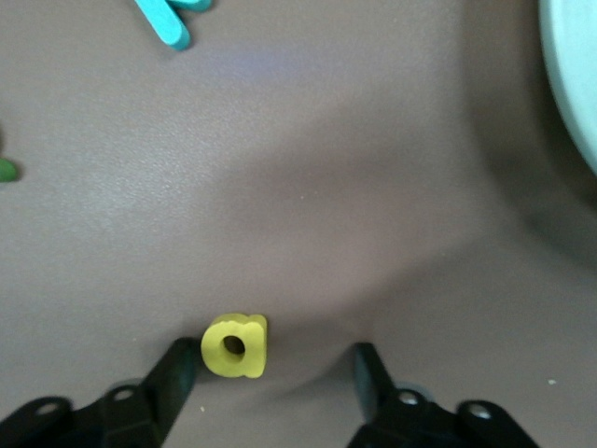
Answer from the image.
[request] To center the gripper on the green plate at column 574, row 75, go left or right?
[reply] Hmm, right.
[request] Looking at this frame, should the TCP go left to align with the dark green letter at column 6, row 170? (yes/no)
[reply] Yes.
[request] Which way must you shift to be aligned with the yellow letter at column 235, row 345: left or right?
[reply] Looks like left.
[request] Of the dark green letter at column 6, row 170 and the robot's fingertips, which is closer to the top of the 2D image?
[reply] The dark green letter at column 6, row 170 is nearer the top of the 2D image than the robot's fingertips.
